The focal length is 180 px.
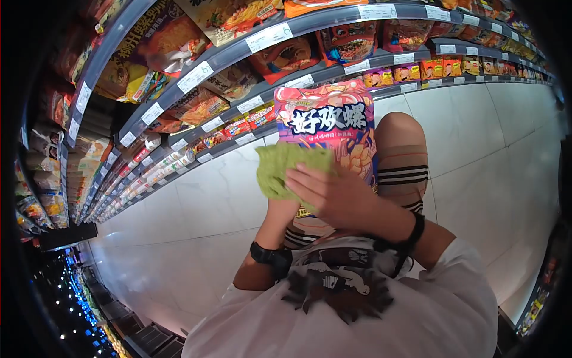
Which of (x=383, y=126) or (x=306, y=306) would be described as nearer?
(x=306, y=306)

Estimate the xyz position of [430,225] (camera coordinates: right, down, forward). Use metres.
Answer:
(0.250, 0.080, 0.262)

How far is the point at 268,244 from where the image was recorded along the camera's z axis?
34.4cm

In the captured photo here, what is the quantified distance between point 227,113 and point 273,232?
19.77 inches

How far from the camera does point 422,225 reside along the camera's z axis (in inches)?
10.49

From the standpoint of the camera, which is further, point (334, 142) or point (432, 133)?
point (432, 133)

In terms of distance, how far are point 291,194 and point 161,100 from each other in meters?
0.434

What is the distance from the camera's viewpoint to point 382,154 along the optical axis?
378mm

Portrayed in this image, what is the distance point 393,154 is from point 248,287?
43.3cm

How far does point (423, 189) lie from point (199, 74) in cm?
62.4

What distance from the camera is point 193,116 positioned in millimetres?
558

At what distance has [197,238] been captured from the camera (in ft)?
3.758

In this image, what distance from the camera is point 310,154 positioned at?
0.952 ft

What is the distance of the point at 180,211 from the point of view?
46.39 inches

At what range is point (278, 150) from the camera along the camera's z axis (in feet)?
1.011

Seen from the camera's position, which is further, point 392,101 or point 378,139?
point 392,101

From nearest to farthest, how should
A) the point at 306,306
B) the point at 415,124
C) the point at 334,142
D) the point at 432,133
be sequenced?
the point at 306,306 → the point at 334,142 → the point at 415,124 → the point at 432,133

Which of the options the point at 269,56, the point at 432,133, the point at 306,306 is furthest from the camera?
the point at 432,133

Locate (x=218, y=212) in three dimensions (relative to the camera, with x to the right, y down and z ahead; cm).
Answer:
(-47.0, 19.2, 105.6)

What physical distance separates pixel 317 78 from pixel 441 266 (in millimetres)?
622

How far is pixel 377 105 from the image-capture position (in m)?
0.805

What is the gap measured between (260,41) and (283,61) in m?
0.178

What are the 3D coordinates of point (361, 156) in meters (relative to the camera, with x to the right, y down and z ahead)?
(0.119, -0.044, 0.309)
